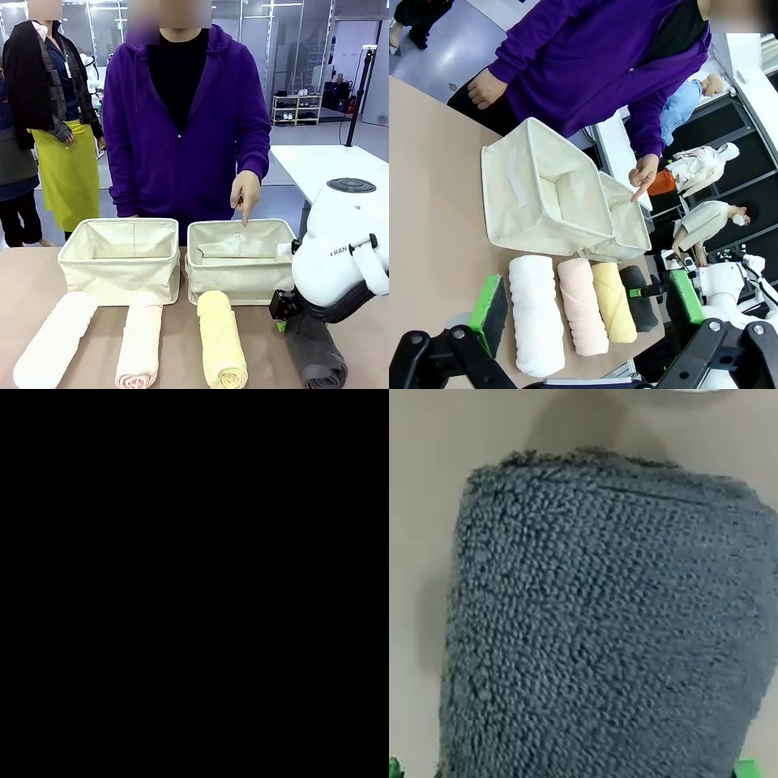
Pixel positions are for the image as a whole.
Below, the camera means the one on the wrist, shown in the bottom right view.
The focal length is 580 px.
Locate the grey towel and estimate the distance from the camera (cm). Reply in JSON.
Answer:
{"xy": [611, 688], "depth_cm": 10.0}

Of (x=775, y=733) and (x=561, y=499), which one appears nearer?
(x=561, y=499)

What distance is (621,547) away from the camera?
99mm

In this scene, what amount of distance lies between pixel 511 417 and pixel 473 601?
0.263ft

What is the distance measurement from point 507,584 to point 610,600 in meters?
0.018

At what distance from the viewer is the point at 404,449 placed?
0.164 metres

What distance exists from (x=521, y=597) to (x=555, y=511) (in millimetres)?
15

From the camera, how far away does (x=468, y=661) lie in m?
0.101

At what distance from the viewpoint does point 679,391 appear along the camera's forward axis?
159 millimetres

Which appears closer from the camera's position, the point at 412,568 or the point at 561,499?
the point at 561,499

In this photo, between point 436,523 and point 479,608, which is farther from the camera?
point 436,523

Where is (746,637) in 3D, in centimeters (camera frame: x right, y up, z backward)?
(3.0, -1.0, -10.6)

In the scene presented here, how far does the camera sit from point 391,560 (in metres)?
0.172

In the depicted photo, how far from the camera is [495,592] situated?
99mm

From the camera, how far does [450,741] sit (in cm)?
10.3

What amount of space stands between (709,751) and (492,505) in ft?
0.199

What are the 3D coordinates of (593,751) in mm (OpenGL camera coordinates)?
(2, -30, -101)

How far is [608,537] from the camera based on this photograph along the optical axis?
0.322 feet
